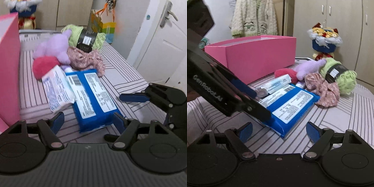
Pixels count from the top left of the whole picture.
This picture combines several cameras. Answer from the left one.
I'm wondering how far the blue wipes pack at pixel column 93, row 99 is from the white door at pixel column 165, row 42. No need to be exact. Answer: Best guess: 86 centimetres.
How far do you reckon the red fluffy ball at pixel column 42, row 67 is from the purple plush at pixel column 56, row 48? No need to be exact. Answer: Approximately 6 centimetres.
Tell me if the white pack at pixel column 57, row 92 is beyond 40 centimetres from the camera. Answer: No.
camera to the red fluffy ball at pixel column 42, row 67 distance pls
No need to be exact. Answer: Close to 18 centimetres.
